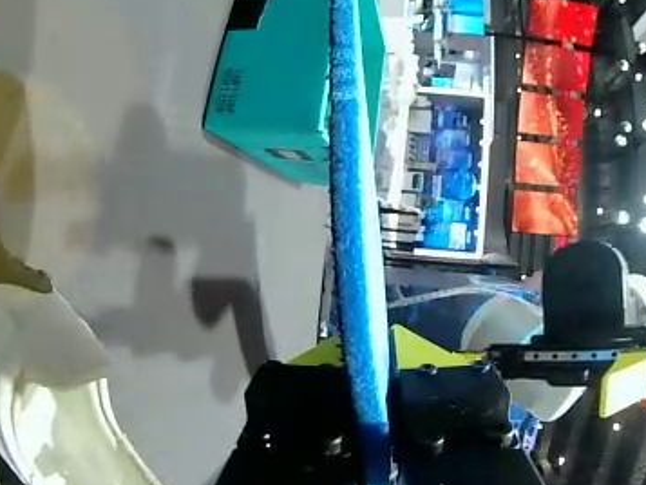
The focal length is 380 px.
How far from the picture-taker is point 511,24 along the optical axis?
17.725ft

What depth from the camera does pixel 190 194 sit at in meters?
0.408

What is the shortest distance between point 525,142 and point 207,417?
661.8cm

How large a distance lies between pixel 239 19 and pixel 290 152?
181mm

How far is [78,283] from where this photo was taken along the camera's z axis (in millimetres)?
262

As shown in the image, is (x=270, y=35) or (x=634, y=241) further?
(x=634, y=241)

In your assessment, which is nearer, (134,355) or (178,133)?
(134,355)

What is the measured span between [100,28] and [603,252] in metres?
0.417

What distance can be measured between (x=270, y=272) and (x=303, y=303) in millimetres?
223

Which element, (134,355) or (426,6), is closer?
(134,355)

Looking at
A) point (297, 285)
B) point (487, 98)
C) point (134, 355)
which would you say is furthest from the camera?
point (487, 98)

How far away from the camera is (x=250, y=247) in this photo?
579 mm

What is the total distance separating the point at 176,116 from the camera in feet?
1.170

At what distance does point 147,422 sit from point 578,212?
7.003m

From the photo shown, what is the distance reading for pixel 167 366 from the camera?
386mm

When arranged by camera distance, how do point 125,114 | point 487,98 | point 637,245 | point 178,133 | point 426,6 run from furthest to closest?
point 487,98 → point 426,6 → point 637,245 → point 178,133 → point 125,114

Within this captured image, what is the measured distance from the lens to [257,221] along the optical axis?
59.0cm

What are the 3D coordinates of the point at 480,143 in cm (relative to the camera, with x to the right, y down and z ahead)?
(262.6, -163.9, 589.8)

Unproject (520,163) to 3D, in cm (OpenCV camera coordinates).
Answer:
(331.8, -129.1, 577.3)

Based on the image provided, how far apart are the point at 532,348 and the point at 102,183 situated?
13.98 inches

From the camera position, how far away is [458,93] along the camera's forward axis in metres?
5.832

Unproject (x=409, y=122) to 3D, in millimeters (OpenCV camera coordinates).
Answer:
(1449, -2040, 6162)

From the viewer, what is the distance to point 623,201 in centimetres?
478.8
